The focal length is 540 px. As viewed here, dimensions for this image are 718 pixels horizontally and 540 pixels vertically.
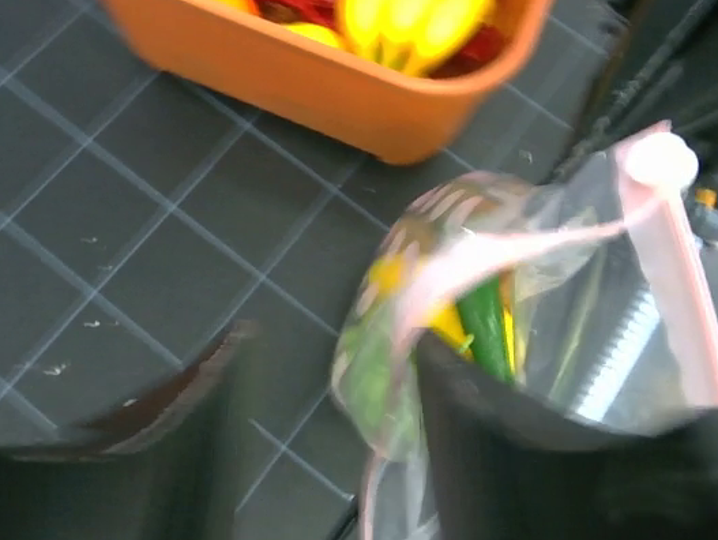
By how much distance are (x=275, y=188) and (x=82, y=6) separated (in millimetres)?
284

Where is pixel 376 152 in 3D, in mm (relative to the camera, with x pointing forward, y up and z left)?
(498, 109, -16)

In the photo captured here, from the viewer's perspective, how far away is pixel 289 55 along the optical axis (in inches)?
14.89

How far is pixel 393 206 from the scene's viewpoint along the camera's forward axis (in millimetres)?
515

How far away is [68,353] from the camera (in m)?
0.454

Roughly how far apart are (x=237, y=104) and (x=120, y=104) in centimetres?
11.4

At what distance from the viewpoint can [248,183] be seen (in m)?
0.508

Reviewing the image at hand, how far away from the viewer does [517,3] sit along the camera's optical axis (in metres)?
0.477

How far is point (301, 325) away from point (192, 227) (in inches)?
5.37

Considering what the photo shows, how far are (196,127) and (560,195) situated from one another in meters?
0.419

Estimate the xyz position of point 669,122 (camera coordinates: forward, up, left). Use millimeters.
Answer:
(166, 46, -96)

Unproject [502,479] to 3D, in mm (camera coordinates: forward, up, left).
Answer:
(68, -27, -18)

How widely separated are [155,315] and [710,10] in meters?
0.437

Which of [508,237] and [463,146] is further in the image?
[463,146]

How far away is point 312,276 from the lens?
49.1 centimetres

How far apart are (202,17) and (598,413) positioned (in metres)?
0.462

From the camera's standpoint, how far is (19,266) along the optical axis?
1.535 ft

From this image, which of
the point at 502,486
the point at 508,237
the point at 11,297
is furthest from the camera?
the point at 11,297

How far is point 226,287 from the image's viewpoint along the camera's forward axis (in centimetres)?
48.1

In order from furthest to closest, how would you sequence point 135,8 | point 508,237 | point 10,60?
point 10,60, point 135,8, point 508,237

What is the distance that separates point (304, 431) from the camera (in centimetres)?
45.7

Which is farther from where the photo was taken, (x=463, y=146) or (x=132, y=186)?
(x=463, y=146)

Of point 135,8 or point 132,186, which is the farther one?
point 132,186
